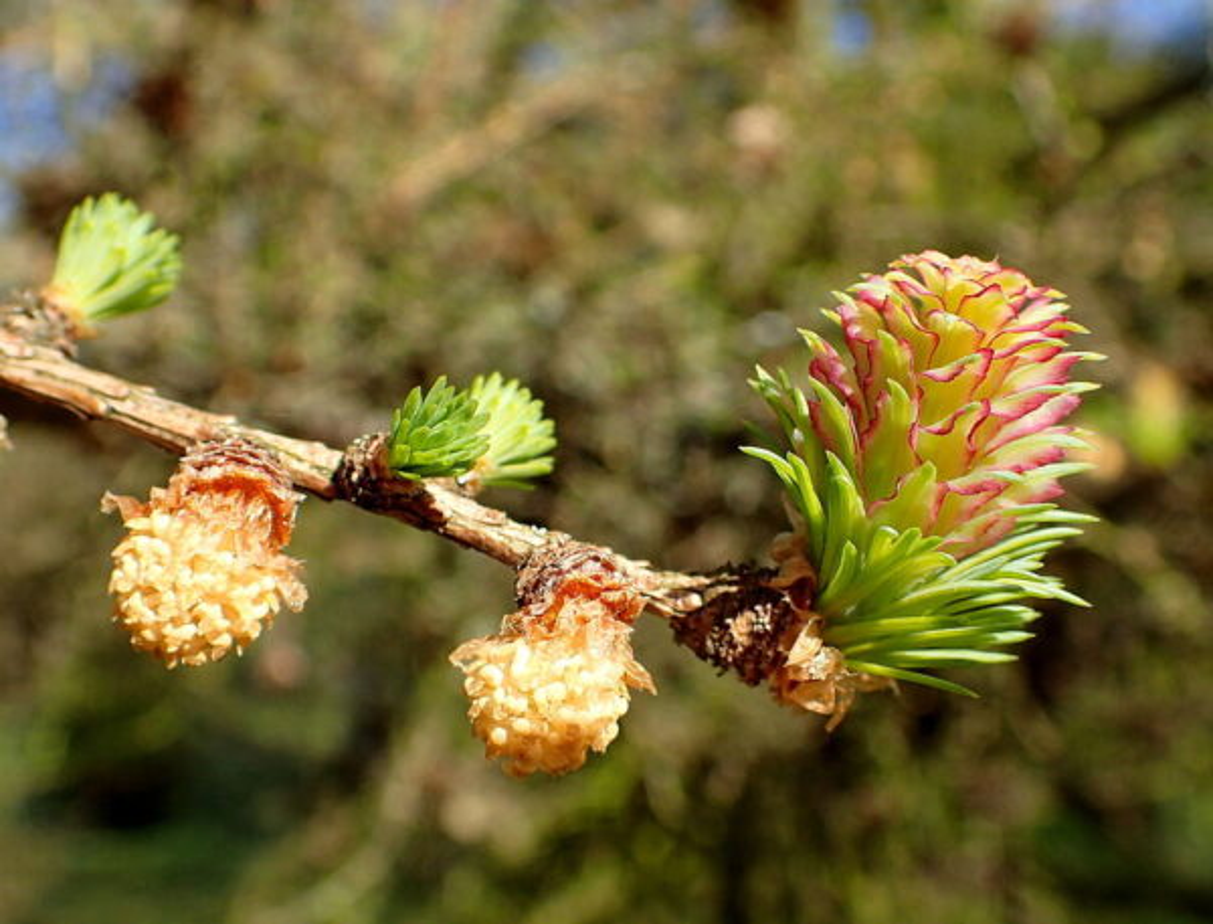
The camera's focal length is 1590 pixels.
Let me know the depth of the spot at [957, 411]. Tell me briefly. -> I'd estimate 0.077 meters.
The pink and green cone at [930, 462] is how far from the camera? Tell me briefly. -> 0.079 meters from the camera.
Is the spot at [955, 334] less than 0.04 meters away from where the picture was taken? Answer yes or no. -> No
For the log: distance between the spot at [957, 411] and the pink and green cone at [930, 462]? Tell me briefly. -> They're about 0.003 meters apart.
What's the straight distance from the spot at [955, 334] over to the spot at [819, 417]? Tell me briefly. -> Best guess: 0.008 meters.
What depth does the camera see the spot at [720, 650] at? Tell me briefly. -> Close to 0.081 meters.
Tell me the distance from the viewpoint to the spot at [819, 417]. Tell me briefly. -> About 0.081 meters.
